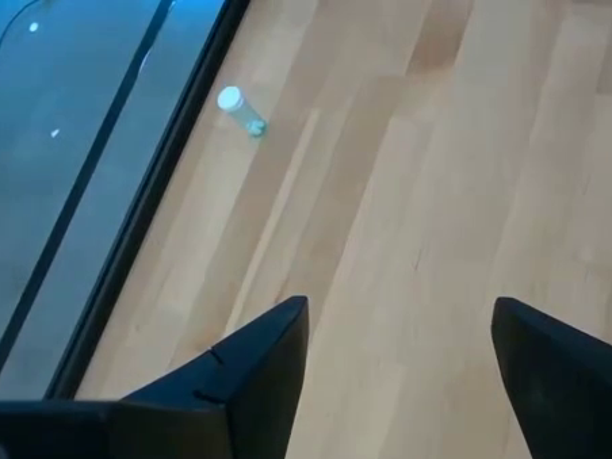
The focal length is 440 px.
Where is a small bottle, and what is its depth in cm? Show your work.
Position in the image: (234, 103)
Opposite edges: (222, 90), (263, 131)
Span in the image = sqrt((263 - 222)^2 + (131 - 90)^2) = 58 px
Actual span: about 6.4 cm
Depth = focal length * actual span / span in the image = 440 * 6.4 / 58 = 48.6 cm
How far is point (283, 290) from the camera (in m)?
0.440
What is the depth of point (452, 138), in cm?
43.6
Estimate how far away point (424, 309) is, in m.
0.397
